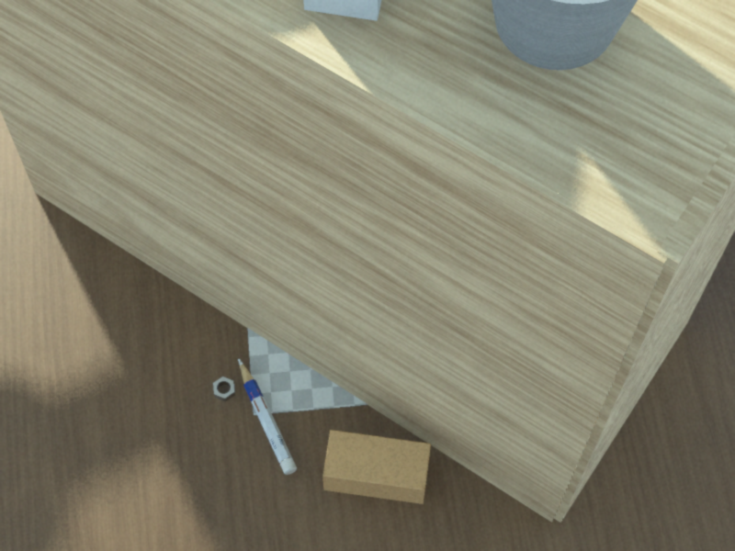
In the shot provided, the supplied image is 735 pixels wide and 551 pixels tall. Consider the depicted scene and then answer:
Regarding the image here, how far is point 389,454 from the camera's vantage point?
1121mm

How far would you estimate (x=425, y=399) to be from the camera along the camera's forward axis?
1086 mm

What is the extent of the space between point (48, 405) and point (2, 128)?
0.860ft

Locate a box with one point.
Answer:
(376,466)

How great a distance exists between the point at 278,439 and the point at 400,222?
1.124ft

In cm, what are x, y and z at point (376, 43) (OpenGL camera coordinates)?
(0.5, 12.1, -77.1)

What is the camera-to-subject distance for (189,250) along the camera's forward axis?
1134mm

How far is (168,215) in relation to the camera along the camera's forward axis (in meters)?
1.098

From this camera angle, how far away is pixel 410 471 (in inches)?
43.92

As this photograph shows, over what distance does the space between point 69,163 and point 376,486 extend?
34.1 cm

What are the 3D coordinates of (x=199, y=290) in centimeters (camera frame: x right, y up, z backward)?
(-13.6, -1.2, -120.1)

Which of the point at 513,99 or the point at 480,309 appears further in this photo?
the point at 480,309

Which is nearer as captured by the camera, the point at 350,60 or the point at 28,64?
the point at 350,60

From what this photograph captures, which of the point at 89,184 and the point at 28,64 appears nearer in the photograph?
the point at 28,64

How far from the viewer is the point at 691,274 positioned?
86.8 centimetres

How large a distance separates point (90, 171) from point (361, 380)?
26.1cm

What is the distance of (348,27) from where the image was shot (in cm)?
77.5

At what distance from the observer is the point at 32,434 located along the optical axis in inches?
45.90
